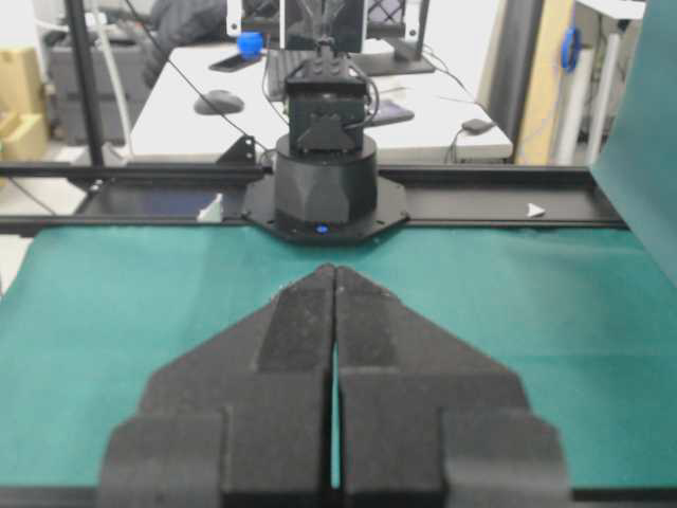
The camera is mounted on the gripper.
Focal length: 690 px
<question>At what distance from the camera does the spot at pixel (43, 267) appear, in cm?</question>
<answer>73 centimeters</answer>
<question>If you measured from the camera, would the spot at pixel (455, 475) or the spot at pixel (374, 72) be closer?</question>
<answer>the spot at pixel (455, 475)</answer>
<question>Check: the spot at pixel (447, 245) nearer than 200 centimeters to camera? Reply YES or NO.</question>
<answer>YES</answer>
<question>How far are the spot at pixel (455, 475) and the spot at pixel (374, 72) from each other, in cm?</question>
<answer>146 centimeters</answer>
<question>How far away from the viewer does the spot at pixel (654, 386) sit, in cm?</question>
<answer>58 centimeters</answer>
